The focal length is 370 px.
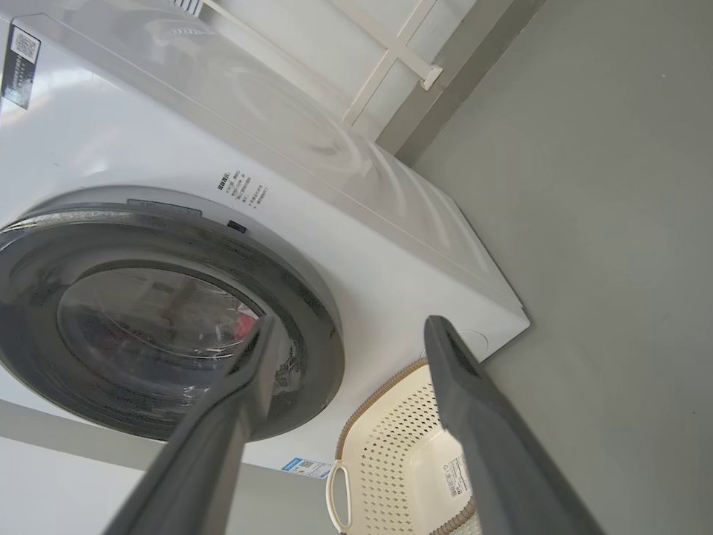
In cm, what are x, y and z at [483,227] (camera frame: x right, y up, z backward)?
(28.2, 8.9, -83.4)

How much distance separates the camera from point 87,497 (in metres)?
1.529

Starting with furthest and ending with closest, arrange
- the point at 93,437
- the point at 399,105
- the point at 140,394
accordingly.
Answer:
the point at 93,437 > the point at 399,105 > the point at 140,394

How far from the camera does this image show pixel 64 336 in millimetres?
498

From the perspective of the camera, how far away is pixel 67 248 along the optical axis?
0.378 metres

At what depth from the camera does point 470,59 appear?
3.683 feet

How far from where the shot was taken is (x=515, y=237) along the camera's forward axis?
0.740 m

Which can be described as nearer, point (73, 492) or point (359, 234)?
point (359, 234)

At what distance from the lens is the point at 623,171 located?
0.608 meters

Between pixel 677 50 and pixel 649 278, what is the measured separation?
42.0 cm

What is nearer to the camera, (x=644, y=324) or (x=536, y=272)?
(x=644, y=324)

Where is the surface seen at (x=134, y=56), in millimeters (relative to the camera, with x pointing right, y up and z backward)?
(-234, 222, -385)

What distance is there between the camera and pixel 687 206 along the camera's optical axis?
0.500 m

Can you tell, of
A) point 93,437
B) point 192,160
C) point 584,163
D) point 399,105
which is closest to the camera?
point 192,160

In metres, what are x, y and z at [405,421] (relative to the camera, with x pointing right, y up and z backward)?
(0.091, -0.288, -0.661)

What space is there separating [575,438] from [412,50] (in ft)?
3.965

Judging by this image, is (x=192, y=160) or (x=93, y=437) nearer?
(x=192, y=160)

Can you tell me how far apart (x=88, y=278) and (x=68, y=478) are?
1703 millimetres

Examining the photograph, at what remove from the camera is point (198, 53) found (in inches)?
20.30

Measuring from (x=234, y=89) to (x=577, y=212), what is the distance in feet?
1.920

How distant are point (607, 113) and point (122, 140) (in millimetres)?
782

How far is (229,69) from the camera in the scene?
0.555m

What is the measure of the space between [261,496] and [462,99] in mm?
1443
